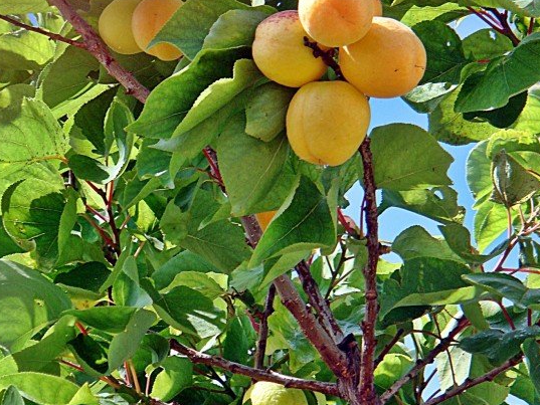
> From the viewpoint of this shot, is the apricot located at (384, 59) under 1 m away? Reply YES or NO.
YES.
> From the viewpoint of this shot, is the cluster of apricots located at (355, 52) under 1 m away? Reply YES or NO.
YES.
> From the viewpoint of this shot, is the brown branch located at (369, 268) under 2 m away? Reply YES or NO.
YES.
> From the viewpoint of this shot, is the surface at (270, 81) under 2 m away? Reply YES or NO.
YES.
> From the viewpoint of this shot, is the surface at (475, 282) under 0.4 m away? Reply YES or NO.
NO.
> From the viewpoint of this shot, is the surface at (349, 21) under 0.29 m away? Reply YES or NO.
NO.
